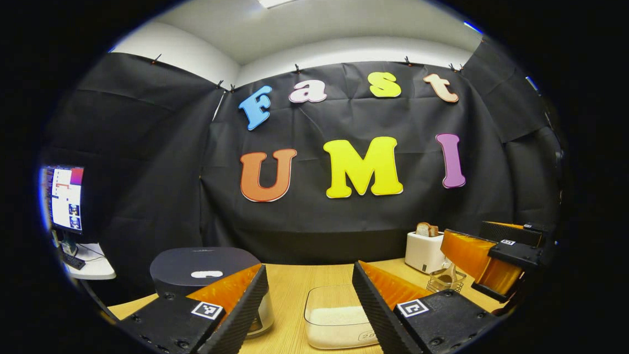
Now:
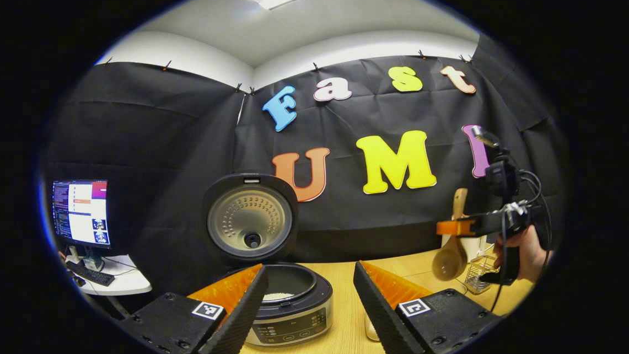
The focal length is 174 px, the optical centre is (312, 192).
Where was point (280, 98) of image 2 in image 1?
[256, 97]
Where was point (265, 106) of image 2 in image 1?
[241, 104]
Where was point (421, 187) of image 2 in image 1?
[386, 194]
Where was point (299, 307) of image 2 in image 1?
hidden
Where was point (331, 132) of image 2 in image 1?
[300, 134]
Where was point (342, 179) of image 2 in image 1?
[306, 181]
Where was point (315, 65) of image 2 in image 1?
[296, 67]
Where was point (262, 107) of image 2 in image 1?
[238, 105]
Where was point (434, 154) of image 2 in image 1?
[402, 162]
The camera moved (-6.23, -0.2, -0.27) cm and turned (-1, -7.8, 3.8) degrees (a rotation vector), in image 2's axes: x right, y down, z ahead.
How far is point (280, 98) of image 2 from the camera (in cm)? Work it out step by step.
In image 1: (256, 97)
Lens distortion: too large to triangulate
Estimated depth ≈ 97.1 cm
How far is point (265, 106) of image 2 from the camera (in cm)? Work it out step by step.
In image 1: (241, 104)
Lens distortion: too large to triangulate
Estimated depth ≈ 101.1 cm
